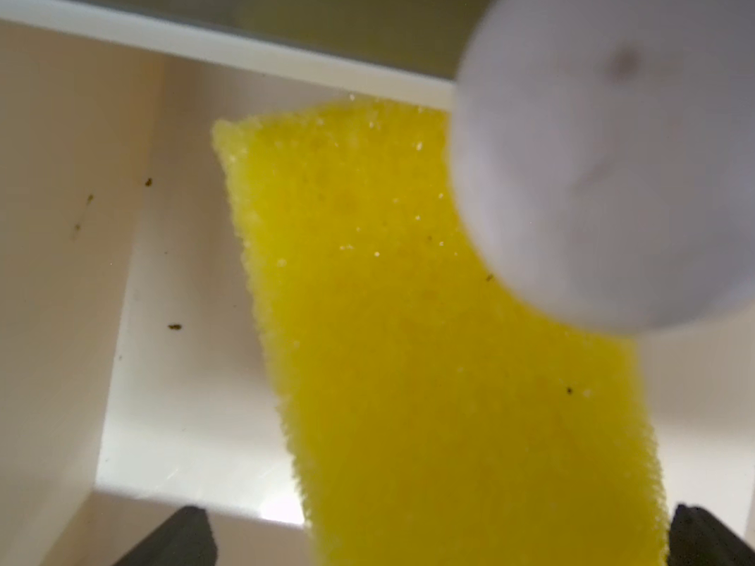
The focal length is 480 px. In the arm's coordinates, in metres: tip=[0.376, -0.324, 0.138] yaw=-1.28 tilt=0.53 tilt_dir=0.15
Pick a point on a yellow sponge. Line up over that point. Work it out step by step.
Yellow sponge: at (469, 425)
Spot straight below the gripper: (446, 533)
Offset right in the picture ≈ 0.004 m
Offset up in the picture ≈ 0.021 m
Picture right, in the arm's axes = (cos(yaw), sin(yaw)) = (cos(-1.28), sin(-1.28)) = (0.287, -0.958)
Picture up, in the arm's axes = (-sin(yaw), cos(yaw)) = (0.958, 0.287)
Move = offset right × picture right + offset up × picture up = 0.004 × (0.287, -0.958) + 0.021 × (0.958, 0.287) = (0.021, 0.002) m
Goal = tip + move = (0.376, -0.324) + (0.021, 0.002) = (0.397, -0.322) m
Distance to move = √(0.021² + 0.002²) = 0.021 m
Lined up before moving (within 0.02 m)? 0.021 ≥ 0.02, so no
